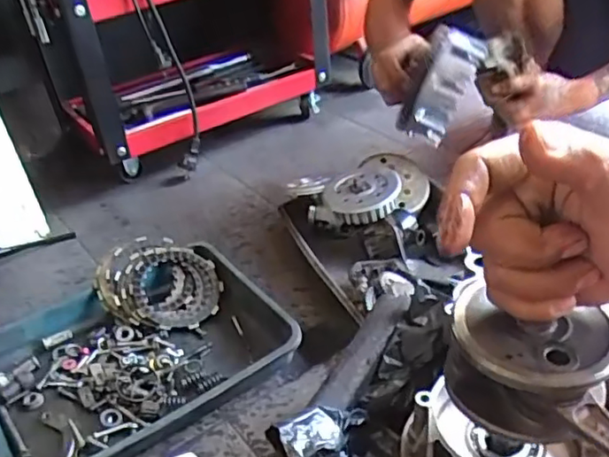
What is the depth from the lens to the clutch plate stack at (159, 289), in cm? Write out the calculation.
Opposite edges: (94, 284), (222, 284)
Real size across the line of sight ~ 17.4 cm
Size in pixels = 222 - 94 = 128 px
Focal length ~ 590 px
Depth = focal length * real size / size in pixels = 590 * 17.4 / 128 = 80.2 cm
